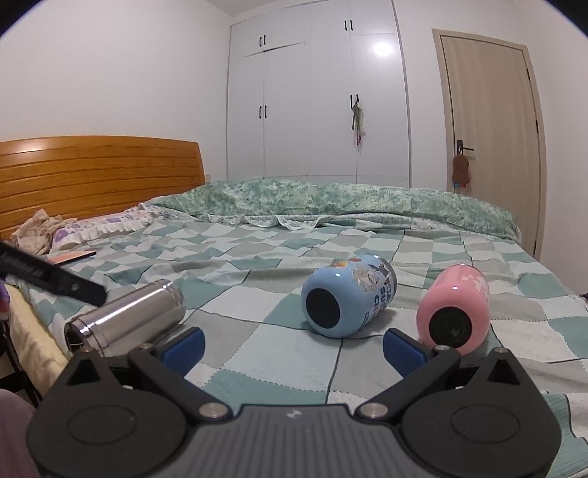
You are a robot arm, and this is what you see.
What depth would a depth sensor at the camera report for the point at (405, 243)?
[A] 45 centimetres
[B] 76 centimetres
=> [B] 76 centimetres
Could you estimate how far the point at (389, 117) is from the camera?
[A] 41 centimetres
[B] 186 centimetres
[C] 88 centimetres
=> [B] 186 centimetres
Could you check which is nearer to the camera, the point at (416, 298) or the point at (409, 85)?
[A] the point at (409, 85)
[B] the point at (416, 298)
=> [B] the point at (416, 298)
